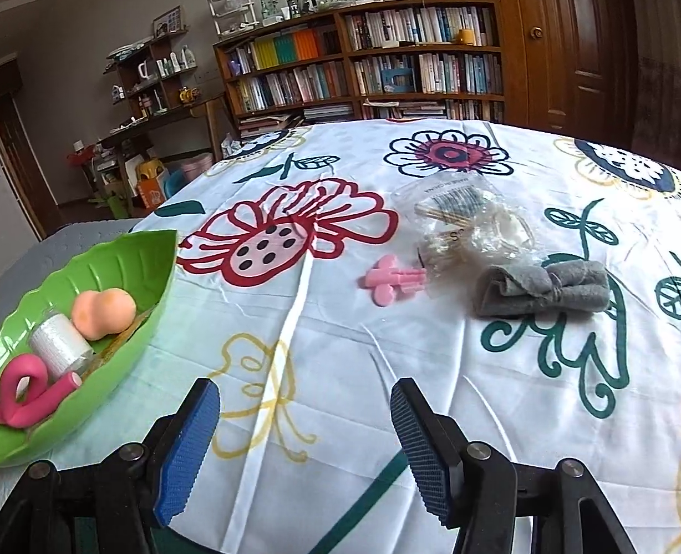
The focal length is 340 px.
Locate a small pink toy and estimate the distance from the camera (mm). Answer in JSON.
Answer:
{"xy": [391, 280], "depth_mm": 216}

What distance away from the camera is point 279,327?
0.203 meters

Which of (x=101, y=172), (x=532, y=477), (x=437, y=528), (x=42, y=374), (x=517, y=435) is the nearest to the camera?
(x=532, y=477)

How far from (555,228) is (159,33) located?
271.1 cm

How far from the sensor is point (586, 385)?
0.137 meters

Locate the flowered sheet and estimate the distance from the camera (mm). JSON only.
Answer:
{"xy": [305, 326], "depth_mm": 201}

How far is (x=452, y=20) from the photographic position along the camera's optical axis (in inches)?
49.58

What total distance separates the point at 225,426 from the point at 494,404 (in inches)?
5.28

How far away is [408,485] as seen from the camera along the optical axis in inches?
4.84

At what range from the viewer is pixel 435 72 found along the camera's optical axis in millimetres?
1464

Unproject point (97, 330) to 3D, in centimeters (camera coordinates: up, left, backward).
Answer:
(-3.7, 17.6, -20.2)

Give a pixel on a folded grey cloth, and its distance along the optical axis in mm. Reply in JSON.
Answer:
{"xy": [540, 286], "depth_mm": 169}

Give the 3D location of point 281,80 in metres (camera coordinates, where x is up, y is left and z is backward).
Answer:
(1.174, 0.319, -1.771)

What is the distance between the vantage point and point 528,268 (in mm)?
176

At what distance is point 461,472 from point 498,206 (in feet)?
0.568

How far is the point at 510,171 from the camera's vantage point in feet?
1.022

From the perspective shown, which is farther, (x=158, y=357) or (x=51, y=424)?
(x=158, y=357)

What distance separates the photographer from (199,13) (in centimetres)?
166.6

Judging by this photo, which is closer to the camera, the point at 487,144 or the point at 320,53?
the point at 487,144

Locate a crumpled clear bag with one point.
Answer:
(470, 227)

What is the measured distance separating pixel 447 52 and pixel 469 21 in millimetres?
220
